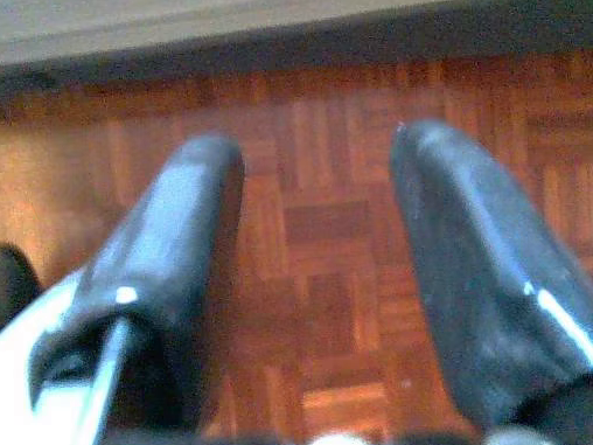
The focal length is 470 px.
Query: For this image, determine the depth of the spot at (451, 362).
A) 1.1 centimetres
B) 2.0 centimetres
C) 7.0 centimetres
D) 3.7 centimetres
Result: C)
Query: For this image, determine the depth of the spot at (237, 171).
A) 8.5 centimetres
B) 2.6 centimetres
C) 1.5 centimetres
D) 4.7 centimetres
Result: A)
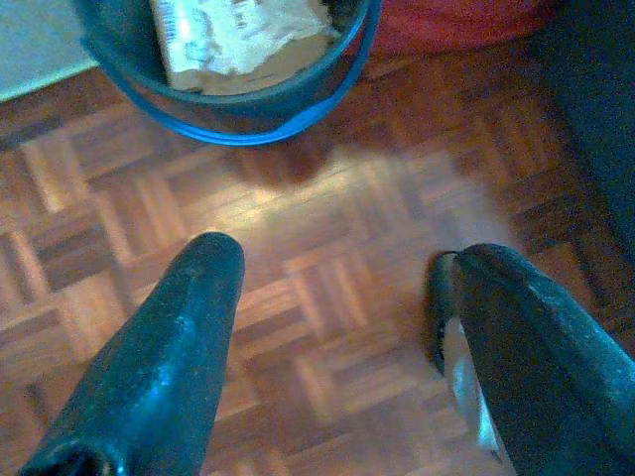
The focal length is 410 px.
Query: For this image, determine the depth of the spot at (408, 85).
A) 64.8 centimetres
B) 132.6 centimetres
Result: A)
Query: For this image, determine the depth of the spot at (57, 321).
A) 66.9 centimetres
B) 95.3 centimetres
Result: A)
